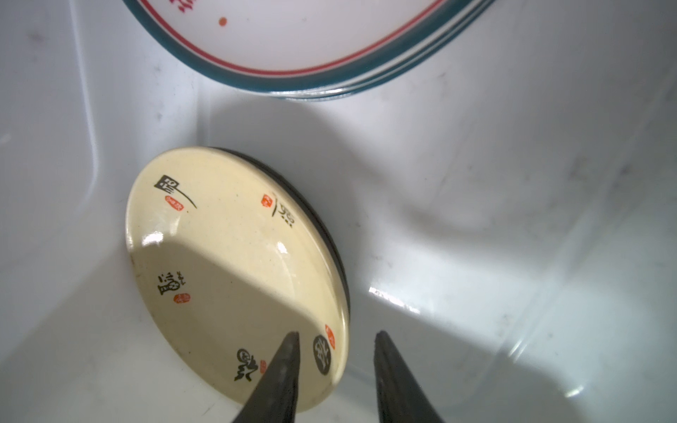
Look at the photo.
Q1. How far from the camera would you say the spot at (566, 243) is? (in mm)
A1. 97 millimeters

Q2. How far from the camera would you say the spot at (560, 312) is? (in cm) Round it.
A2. 10 centimeters

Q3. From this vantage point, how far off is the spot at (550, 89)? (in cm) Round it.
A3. 9 centimeters

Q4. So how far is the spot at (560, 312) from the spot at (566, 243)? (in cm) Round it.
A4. 3 centimeters

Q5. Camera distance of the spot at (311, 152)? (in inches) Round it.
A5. 5 inches

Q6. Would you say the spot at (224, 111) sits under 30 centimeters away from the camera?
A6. yes

